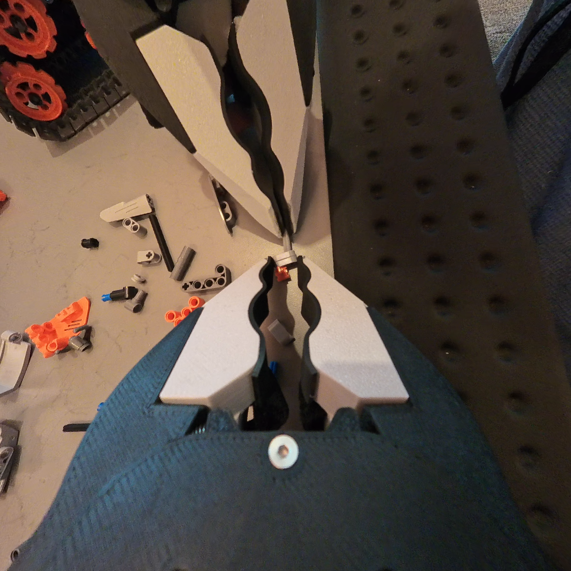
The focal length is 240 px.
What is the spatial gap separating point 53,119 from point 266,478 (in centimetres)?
30.3

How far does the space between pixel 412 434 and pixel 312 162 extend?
6.41 inches

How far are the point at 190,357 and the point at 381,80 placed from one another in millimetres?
184

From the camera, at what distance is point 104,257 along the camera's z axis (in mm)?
179

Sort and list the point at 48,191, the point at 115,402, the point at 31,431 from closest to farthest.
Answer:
the point at 115,402
the point at 31,431
the point at 48,191

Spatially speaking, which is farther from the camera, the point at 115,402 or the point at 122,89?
the point at 122,89

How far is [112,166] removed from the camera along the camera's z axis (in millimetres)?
194

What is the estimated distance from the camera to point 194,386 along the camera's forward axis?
0.07 m

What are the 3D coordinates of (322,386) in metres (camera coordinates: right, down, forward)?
(0.011, 0.029, 0.069)

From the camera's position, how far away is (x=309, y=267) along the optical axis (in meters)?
0.12

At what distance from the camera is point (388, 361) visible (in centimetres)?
7.3

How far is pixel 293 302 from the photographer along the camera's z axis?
0.495 feet

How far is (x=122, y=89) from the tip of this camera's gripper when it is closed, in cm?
21.0

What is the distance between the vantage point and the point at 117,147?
7.74 inches

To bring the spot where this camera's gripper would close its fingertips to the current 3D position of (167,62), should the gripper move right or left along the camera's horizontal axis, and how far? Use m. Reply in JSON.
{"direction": "left", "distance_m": 0.047}

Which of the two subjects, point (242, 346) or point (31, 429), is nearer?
point (242, 346)

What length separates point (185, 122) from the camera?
0.11m

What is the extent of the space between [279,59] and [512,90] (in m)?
0.15

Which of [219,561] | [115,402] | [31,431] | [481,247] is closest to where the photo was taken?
[219,561]

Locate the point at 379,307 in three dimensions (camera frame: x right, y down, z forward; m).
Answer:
(0.048, 0.011, 0.122)

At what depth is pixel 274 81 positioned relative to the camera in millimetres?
108

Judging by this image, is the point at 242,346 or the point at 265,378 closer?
the point at 242,346

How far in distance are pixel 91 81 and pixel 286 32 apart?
0.21 meters

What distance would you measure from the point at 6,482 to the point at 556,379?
1.047 feet

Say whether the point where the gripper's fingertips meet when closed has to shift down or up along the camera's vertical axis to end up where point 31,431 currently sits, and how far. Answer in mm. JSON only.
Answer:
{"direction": "down", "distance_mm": 115}

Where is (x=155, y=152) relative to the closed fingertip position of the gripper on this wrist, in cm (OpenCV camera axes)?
(-10.3, -9.0, 3.8)

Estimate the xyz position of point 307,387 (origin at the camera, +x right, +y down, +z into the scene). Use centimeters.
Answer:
(0.7, 3.2, 7.4)
